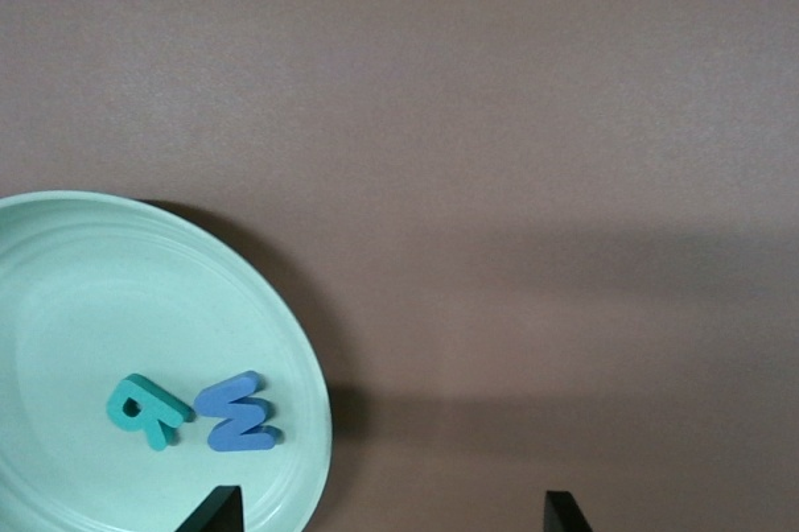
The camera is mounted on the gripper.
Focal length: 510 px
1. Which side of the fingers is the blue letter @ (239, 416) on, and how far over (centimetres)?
7.7 left
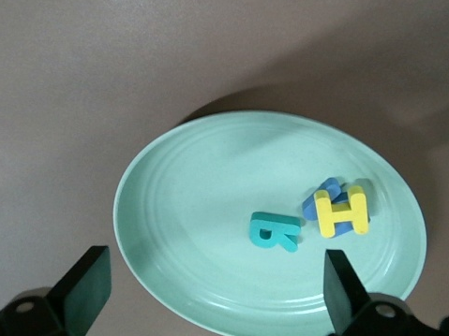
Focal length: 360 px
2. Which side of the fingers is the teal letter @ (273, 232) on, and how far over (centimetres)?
3.2 right
